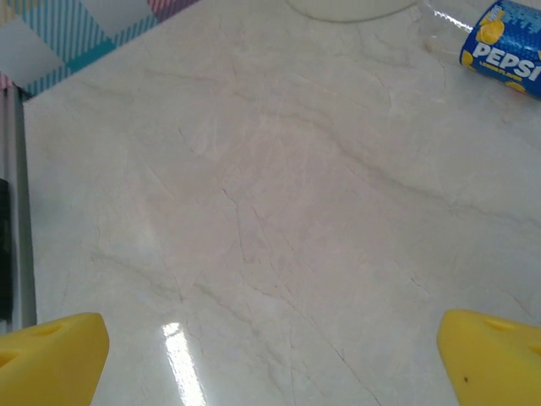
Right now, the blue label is 31.0 cm from the gripper tips.
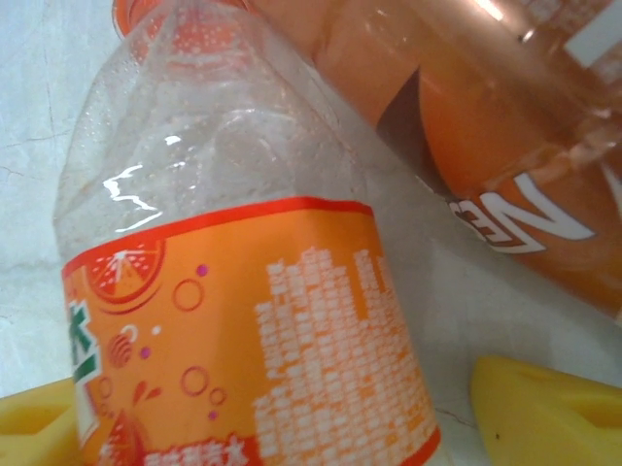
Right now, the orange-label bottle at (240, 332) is 5.1 cm from the gripper tips.
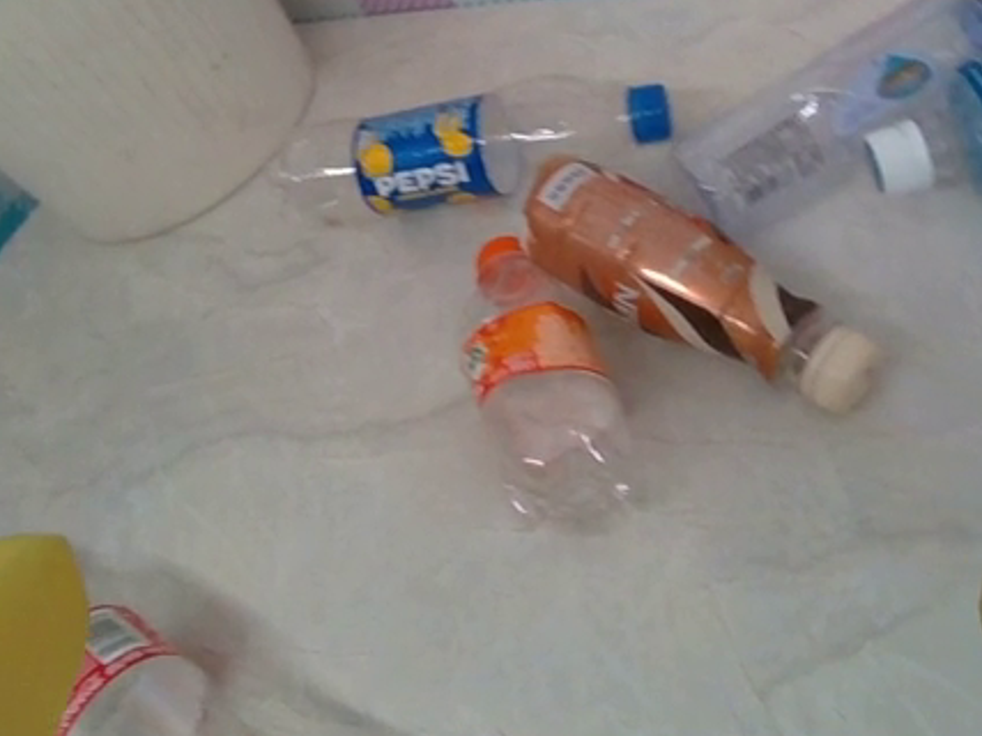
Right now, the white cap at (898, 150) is 33.6 cm from the gripper tips.
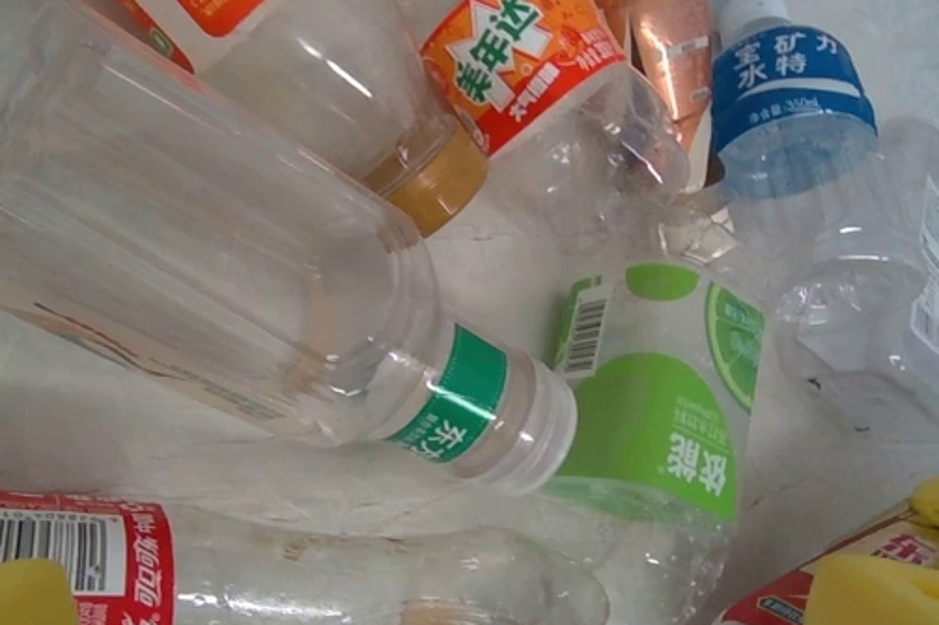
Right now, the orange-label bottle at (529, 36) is 17.2 cm from the gripper tips.
